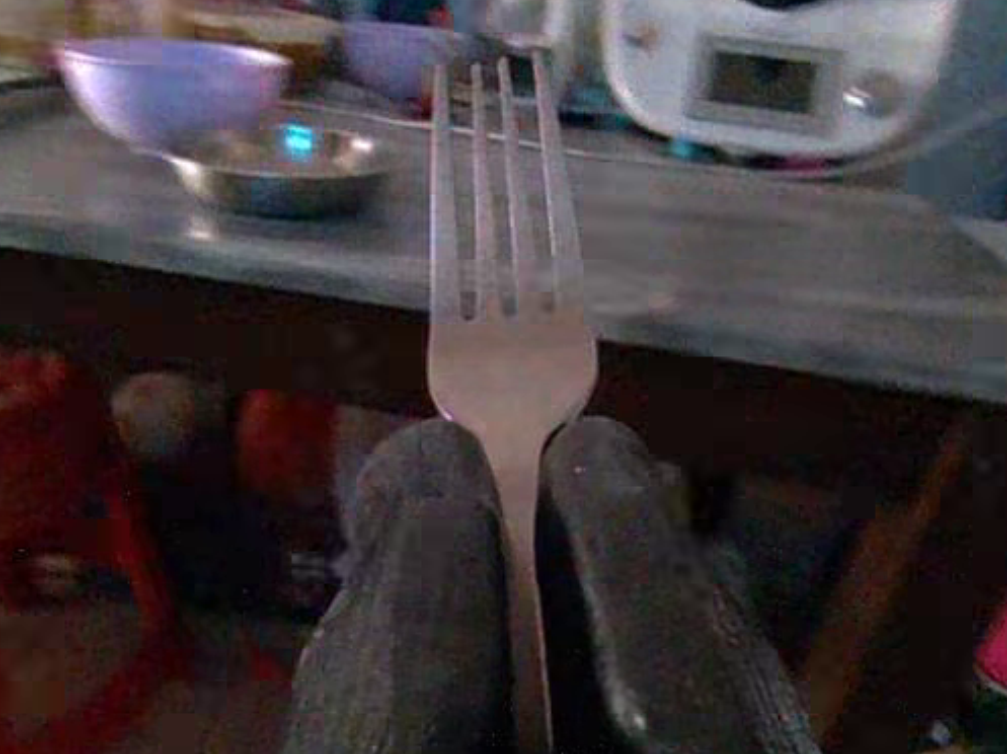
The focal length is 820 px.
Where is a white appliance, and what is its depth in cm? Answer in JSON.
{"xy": [829, 78], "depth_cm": 68.0}
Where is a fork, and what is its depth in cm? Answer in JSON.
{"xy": [509, 365], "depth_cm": 11.1}
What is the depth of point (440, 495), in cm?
7.3
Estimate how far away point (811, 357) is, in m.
0.372
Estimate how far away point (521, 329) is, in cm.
11.5
